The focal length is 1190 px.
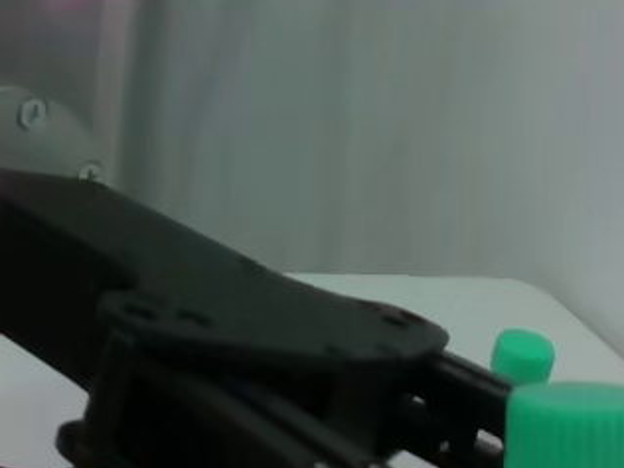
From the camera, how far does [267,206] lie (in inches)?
45.02

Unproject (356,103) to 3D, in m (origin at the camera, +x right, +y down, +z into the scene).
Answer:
(0.036, -0.107, 0.980)

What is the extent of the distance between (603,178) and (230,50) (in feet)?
1.961

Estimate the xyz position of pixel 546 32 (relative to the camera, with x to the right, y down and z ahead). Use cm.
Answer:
(14.5, -12.5, 75.2)

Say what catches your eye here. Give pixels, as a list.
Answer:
- tube (587, 437)

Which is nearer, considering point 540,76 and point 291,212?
point 540,76

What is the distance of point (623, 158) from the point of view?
27.06 inches

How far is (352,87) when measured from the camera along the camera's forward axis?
0.987 m

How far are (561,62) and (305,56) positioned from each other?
372 millimetres

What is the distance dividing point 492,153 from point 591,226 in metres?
0.113

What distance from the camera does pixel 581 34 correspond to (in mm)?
722

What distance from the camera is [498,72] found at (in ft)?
2.620

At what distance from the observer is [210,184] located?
127.6 centimetres

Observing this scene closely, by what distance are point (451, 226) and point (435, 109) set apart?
0.286 ft

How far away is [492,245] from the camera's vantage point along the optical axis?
31.58 inches

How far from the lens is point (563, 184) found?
73.4cm

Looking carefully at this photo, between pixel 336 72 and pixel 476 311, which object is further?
pixel 336 72

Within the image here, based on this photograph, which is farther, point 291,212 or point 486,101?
point 291,212
